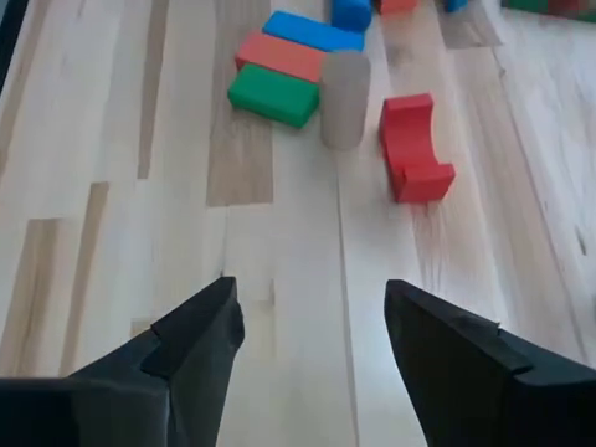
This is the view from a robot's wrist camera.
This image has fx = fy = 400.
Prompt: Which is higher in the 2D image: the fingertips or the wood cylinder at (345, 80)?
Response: the wood cylinder at (345, 80)

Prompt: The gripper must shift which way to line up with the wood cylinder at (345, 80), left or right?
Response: right

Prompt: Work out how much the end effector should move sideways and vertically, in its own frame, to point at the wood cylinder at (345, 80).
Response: 2.8 centimeters to the right, then 5.3 centimeters up

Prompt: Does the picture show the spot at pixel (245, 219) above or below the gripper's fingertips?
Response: above

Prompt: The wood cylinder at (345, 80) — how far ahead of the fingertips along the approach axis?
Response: 14.3 centimeters

